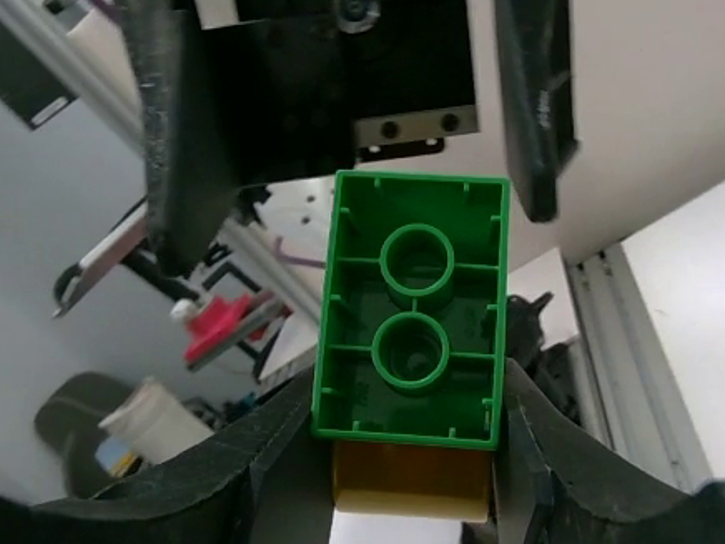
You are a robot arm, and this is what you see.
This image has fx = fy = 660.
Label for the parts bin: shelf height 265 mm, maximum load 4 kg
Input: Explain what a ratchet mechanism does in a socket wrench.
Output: It lets the handle swing back freely while turning the fastener in only one direction.
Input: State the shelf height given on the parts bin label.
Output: 265 mm
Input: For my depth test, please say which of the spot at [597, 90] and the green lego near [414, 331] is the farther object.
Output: the spot at [597, 90]
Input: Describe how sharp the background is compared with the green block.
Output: Background is blurrier
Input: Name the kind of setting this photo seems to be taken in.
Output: An indoor workshop or lab
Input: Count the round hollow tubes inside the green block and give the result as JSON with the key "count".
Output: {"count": 2}
